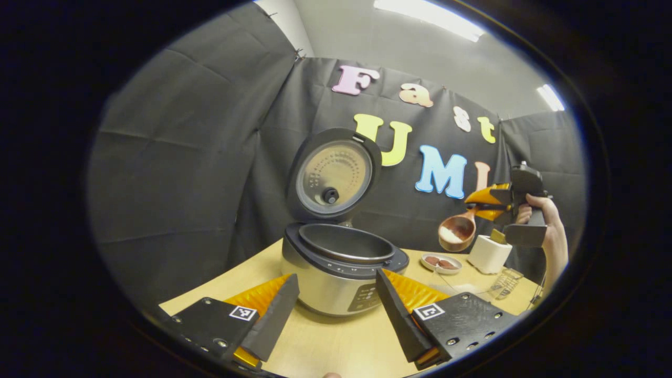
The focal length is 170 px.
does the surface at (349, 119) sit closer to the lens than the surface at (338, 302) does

no

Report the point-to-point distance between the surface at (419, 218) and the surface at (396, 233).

approx. 17.8 cm

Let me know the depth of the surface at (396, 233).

approx. 90.2 cm

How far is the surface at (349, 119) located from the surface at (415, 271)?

approx. 93.8 cm

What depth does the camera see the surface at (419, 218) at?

approx. 89.7 cm

